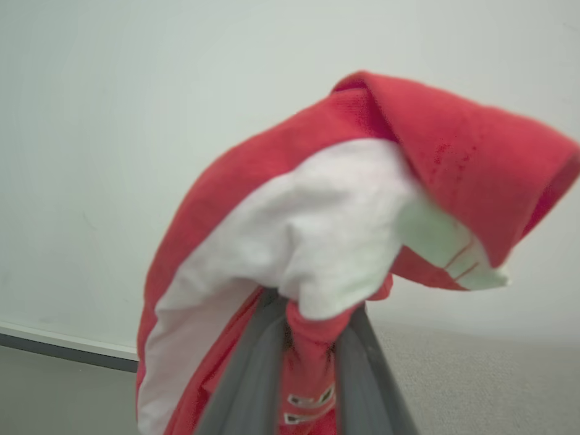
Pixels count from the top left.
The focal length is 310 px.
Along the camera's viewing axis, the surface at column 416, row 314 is 58.2 centimeters out.
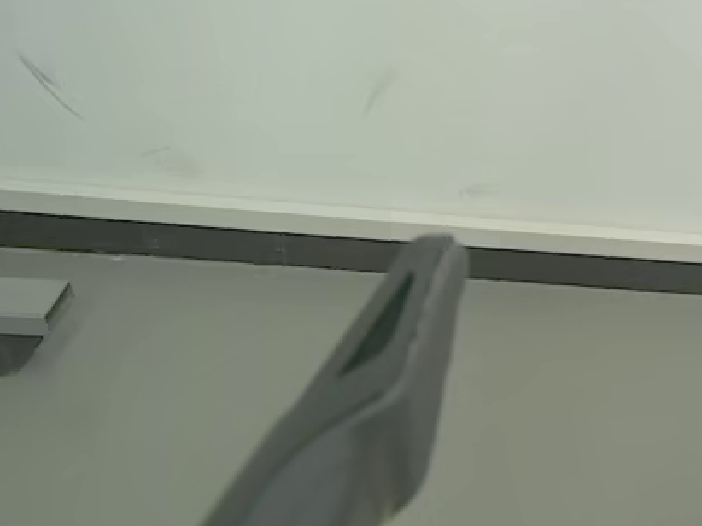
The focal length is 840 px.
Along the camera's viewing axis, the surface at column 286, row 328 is 76.9 centimeters out.
